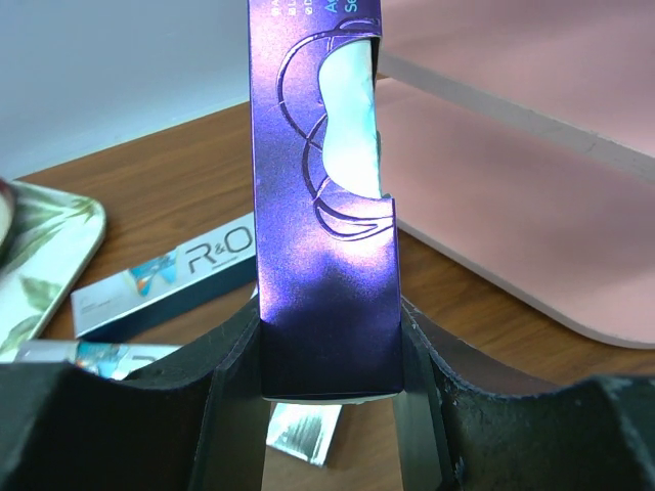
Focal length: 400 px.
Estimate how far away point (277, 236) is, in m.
0.125
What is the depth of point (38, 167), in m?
0.523
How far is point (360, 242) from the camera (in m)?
0.125
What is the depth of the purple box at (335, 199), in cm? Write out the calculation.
True span ≈ 4.3 cm
Endpoints: (253, 203), (391, 197)
Span in the image = √((391 − 253)² + (203 − 197)²) = 138 px
Distance = focal length × true span / span in the image = 400 × 4.3 / 138 = 12.5 cm
